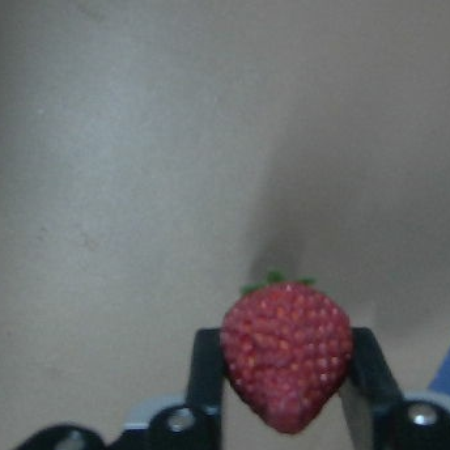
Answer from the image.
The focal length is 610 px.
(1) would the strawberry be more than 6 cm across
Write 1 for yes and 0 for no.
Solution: 0
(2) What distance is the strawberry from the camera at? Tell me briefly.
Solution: Roughly 13.4 cm.
